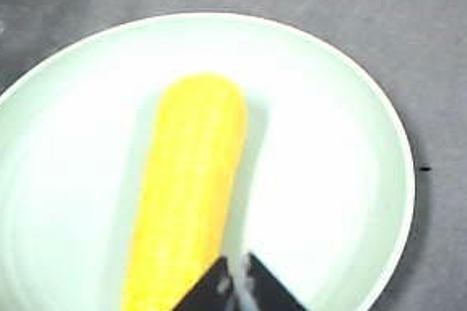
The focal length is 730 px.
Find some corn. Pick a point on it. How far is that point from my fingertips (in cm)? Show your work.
Where the fingertips would meet: at (236, 274), depth ≈ 13.4 cm
Corn: at (200, 114), depth ≈ 31.3 cm
Ahead = object depth - fingertip depth = 31.3 - 13.4 = 17.9 cm
Right of the fingertips ≈ -1.6 cm
Down from the fingertips ≈ -3.4 cm
Distance = √(ahead² + right² + down²) = √(17.9² + (-1.6)² + (-3.4)²) = 18.3 cm
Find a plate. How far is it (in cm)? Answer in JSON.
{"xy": [46, 176], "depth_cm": 34.4}
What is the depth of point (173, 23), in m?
0.375
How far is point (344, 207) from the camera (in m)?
0.321
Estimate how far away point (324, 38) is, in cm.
39.4
